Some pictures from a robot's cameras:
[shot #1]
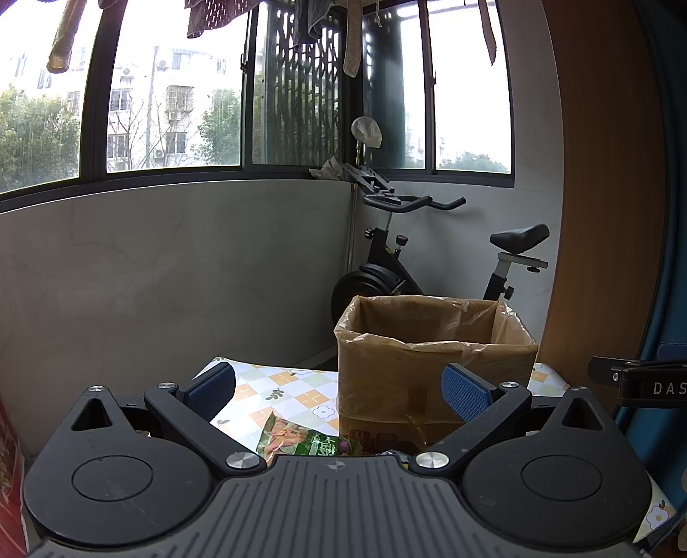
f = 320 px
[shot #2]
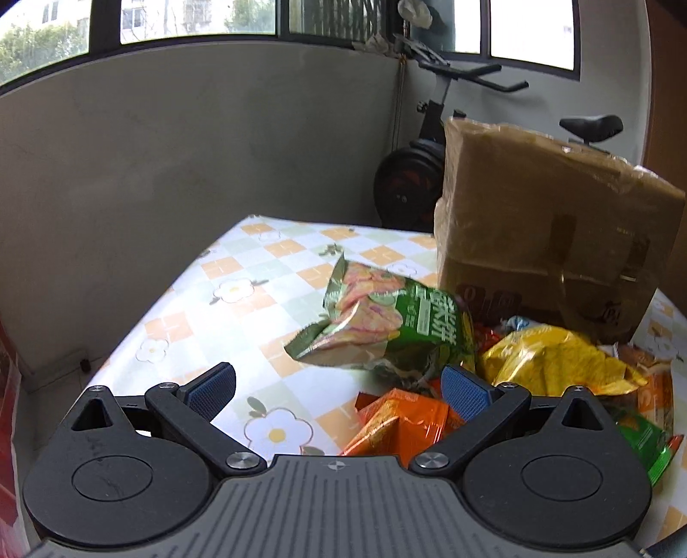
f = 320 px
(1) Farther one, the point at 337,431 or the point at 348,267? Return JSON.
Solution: {"value": "point at 348,267"}
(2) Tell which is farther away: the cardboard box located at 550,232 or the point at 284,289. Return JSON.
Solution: {"value": "point at 284,289"}
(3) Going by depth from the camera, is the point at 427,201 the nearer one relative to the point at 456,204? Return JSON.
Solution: {"value": false}
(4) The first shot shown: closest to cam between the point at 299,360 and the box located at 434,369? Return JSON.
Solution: {"value": "box located at 434,369"}
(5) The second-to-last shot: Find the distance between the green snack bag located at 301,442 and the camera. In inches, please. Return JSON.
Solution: {"value_in": 15.5}
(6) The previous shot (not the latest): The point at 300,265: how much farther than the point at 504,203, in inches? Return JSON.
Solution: {"value_in": 12.8}
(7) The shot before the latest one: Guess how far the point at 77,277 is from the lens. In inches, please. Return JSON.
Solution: {"value_in": 31.8}
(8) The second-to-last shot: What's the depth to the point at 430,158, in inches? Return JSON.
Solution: {"value_in": 62.3}
